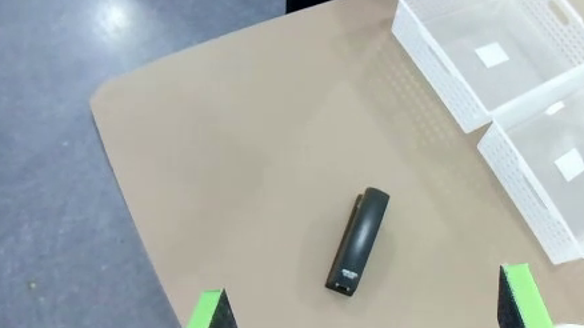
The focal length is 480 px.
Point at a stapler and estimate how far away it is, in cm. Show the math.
Pixel: (358, 242)
Endpoints: (338, 293), (376, 189)
Apparent size = sqrt((376 - 338)**2 + (293 - 189)**2) = 111 px
Real size ~ 12.0 cm
Distance from the camera = focal length * real size / apparent size = 480 * 12.0 / 111 = 51.9 cm
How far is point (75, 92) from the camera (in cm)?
154.4
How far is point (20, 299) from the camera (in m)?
1.21
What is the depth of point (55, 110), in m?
1.50
